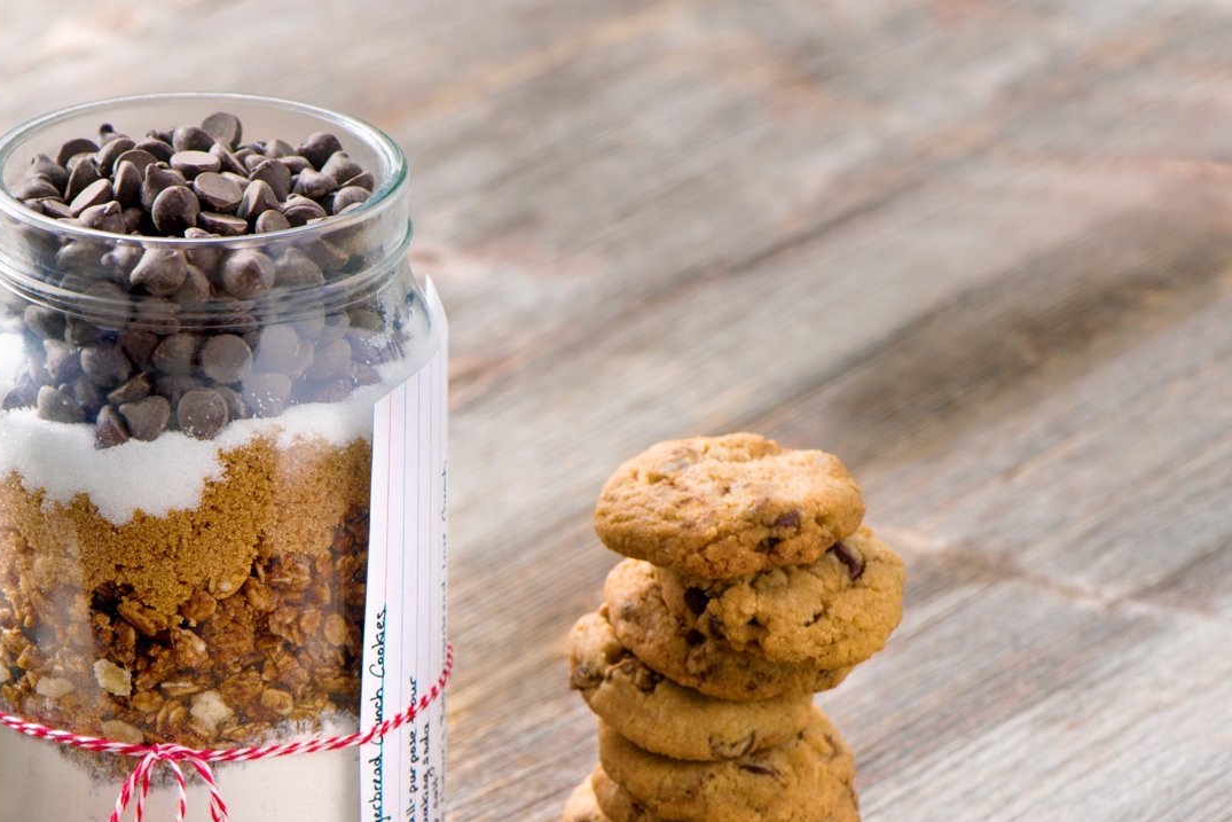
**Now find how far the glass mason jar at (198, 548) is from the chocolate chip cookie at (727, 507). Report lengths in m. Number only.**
0.103

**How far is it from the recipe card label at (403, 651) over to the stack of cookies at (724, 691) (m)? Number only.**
0.064

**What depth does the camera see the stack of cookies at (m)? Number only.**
0.648

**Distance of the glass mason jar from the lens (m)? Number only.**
0.614

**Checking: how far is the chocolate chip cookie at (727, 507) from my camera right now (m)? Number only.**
0.629

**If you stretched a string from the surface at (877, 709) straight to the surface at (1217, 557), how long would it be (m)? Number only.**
0.115

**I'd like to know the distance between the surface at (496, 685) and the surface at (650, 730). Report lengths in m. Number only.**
0.134

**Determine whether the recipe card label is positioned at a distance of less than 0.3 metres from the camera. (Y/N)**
N

